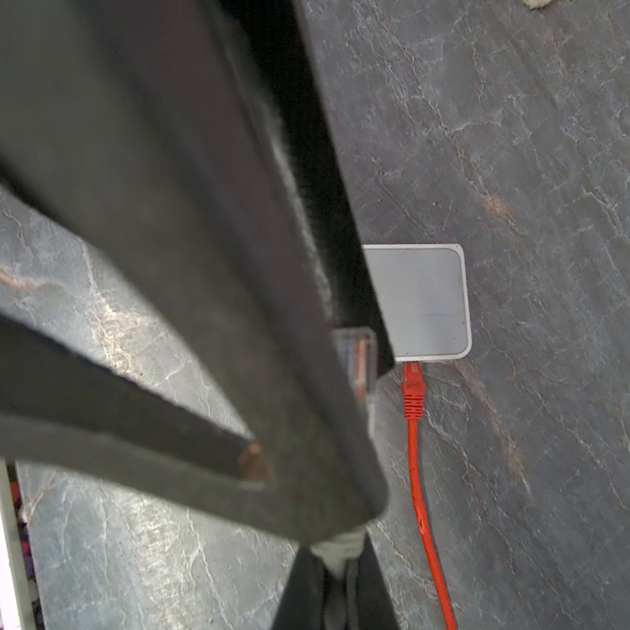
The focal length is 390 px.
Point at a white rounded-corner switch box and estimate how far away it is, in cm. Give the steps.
Location: (418, 274)
Edges: (413, 244), (424, 361)
Size in pixels = sqrt((424 - 413)**2 + (361 - 244)**2) = 118 px
Physical size ~ 7.0 cm
Distance = focal length * physical size / size in pixels = 390 * 7.0 / 118 = 23.1 cm
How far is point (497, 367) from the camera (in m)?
0.264
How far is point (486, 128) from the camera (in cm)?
29.0
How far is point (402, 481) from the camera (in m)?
0.247
